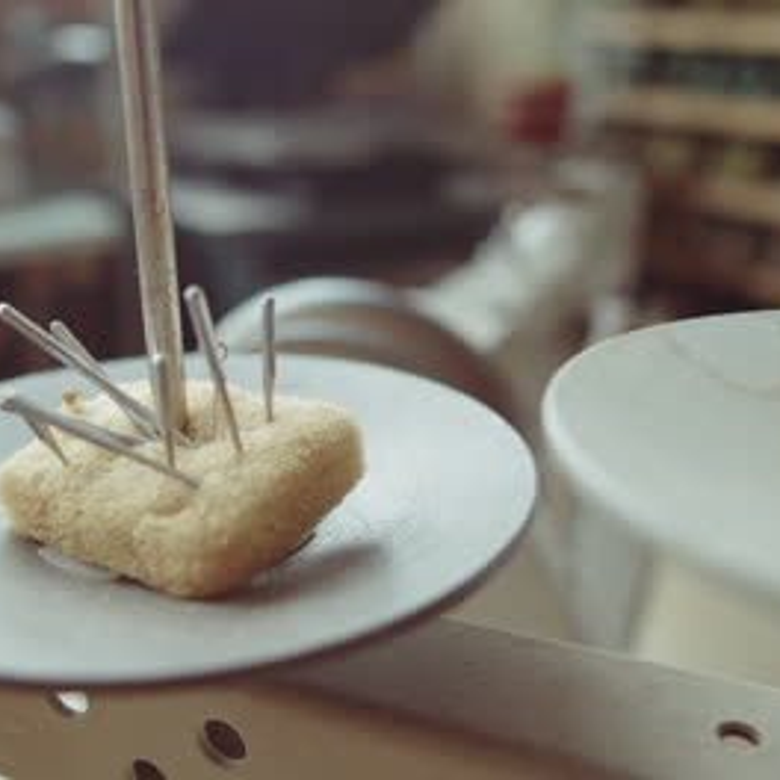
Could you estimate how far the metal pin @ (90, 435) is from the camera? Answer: 154 mm.
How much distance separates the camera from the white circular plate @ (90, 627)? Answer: It's 141 mm away.
